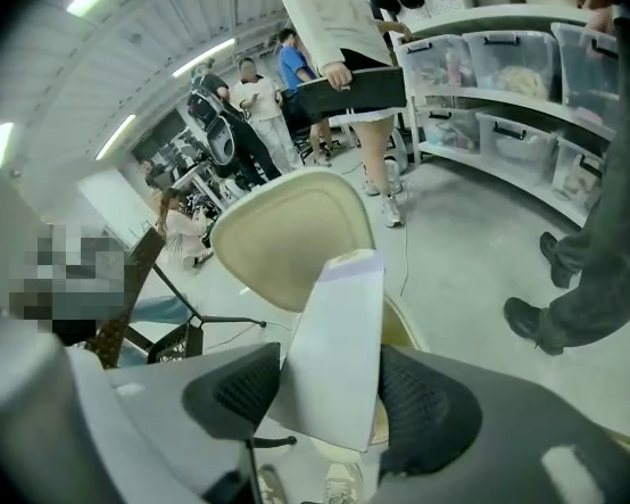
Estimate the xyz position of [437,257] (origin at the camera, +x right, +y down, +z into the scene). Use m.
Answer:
(0.520, 0.021, 0.619)

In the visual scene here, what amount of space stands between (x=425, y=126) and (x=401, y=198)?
0.58 m

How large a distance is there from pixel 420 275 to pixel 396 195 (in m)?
0.61

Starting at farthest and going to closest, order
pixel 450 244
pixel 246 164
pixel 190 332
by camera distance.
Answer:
pixel 246 164, pixel 450 244, pixel 190 332

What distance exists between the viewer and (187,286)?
1443mm

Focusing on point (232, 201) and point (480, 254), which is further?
point (232, 201)

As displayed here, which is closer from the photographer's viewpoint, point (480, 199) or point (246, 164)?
point (480, 199)

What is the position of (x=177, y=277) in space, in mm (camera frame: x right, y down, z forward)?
(-1573, 268, 1684)

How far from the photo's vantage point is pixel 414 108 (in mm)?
843

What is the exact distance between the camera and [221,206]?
1.99 m

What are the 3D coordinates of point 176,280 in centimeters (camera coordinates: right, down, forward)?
(-156.0, 30.1, 164.8)

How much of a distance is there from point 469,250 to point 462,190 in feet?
1.52

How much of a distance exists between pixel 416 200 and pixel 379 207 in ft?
0.75

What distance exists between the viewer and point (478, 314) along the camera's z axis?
41.1cm

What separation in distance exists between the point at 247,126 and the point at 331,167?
3.047 ft

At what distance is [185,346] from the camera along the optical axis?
1.472 feet

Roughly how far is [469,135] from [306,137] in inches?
73.62

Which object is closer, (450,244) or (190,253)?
(450,244)

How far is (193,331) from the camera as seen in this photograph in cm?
50.7

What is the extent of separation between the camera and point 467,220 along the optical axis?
0.64 metres

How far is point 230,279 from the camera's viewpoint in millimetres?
1186

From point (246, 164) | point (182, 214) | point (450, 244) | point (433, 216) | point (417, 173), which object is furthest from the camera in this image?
point (246, 164)

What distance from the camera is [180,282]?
61.64 inches
